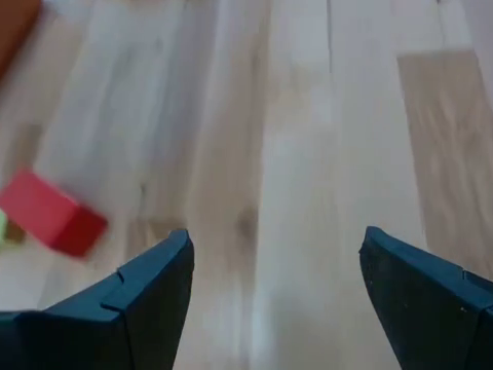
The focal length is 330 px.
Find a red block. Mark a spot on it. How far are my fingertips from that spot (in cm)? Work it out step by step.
Where the fingertips would meet: at (276, 246), depth ≈ 11.0 cm
Red block: at (68, 226), depth ≈ 18.9 cm
Ahead = object depth − fingertip depth = 18.9 − 11.0 = 7.9 cm
Right of the fingertips ≈ -11.1 cm
Down from the fingertips ≈ 0.3 cm
Total distance = √(ahead² + right² + down²) = √(7.9² + (-11.1)² + 0.3²) = 13.6 cm
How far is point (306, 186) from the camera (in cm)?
19.7
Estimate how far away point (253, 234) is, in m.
0.191
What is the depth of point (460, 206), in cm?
17.3
